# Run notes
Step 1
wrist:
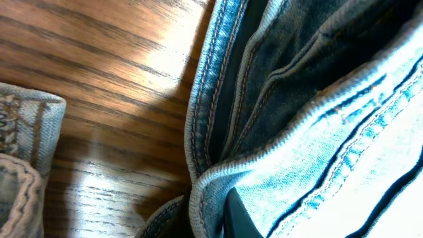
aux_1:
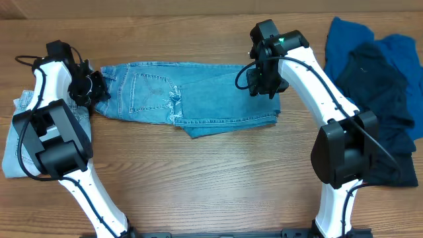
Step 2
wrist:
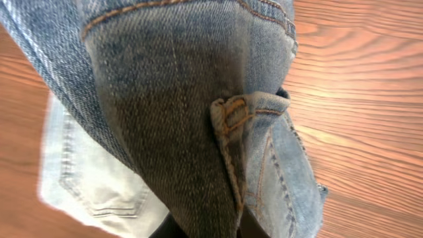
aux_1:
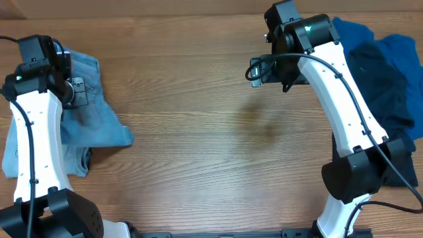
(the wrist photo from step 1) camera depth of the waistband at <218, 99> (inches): 3.5
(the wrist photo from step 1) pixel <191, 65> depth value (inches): 3.3
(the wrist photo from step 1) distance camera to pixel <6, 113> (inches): 2.5
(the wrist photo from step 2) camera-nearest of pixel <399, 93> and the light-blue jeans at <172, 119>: light-blue jeans at <172, 119>
